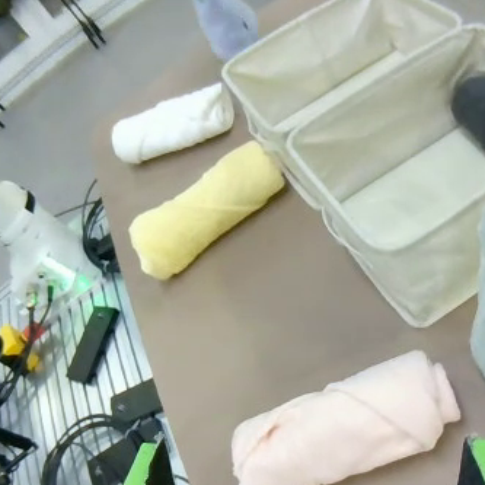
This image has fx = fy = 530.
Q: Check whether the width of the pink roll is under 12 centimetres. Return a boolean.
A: true
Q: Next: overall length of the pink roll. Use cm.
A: 21.2 centimetres
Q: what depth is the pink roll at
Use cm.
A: 44.4 centimetres
